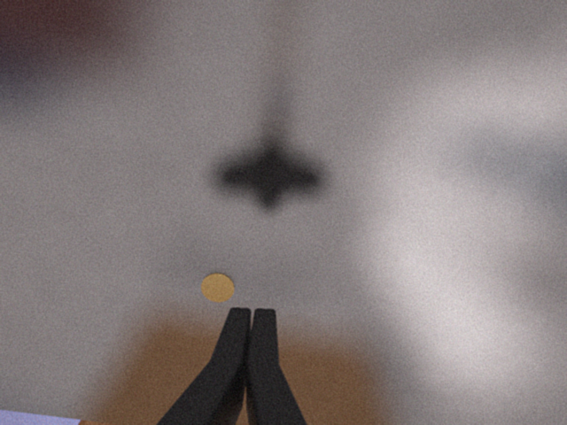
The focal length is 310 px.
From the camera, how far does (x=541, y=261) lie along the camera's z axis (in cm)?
21.1

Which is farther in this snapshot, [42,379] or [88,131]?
[42,379]

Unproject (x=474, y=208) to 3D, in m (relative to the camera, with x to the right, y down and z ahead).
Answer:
(0.123, -0.003, 0.197)

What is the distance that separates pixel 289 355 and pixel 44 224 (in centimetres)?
19.5

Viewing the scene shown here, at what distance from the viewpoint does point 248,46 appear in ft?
0.54

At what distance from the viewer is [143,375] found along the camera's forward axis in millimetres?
244

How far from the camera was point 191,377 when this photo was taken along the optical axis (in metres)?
0.24

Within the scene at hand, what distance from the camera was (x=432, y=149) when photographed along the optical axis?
0.603 feet

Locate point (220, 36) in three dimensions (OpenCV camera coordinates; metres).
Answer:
(-0.034, -0.094, 0.163)

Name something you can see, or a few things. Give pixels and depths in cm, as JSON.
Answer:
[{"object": "coin", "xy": [217, 287], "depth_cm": 21.4}]

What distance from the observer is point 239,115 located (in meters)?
0.18

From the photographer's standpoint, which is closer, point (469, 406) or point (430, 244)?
point (430, 244)

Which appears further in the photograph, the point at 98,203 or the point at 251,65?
the point at 98,203

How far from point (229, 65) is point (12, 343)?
0.852ft

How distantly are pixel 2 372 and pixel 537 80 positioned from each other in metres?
0.42

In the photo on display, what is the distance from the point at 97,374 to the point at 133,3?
26.2 centimetres

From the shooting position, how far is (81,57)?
16.5cm

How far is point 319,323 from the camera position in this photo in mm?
228
